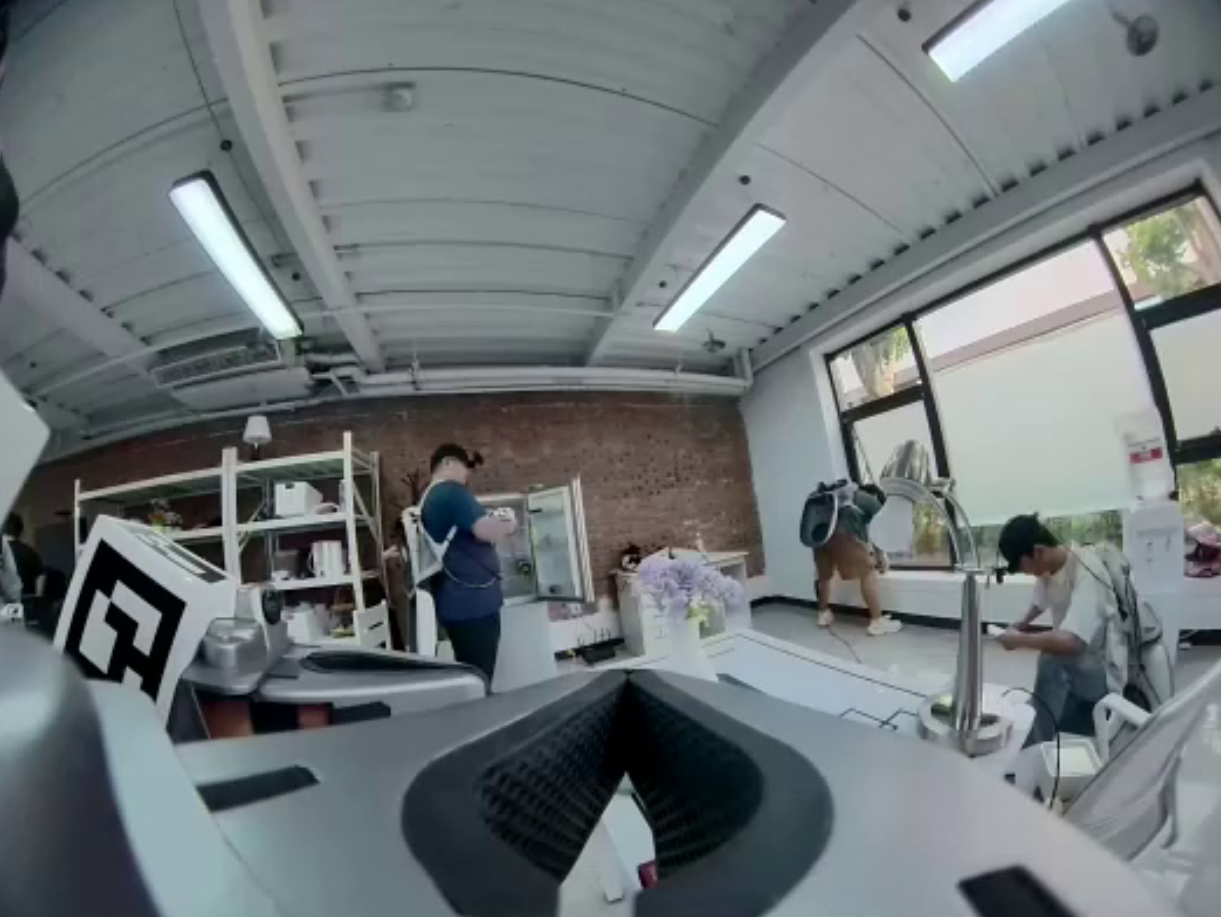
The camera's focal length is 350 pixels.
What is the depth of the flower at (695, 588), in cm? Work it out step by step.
True span: about 17.5 cm
Endpoints: (636, 584), (743, 593)
Span in the image = sqrt((743 - 636)^2 + (593 - 584)^2) = 107 px
Depth = focal length * true span / span in the image = 350 * 17.5 / 107 = 57.2 cm
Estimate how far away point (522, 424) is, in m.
3.193
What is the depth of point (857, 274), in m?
2.330
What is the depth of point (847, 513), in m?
2.355
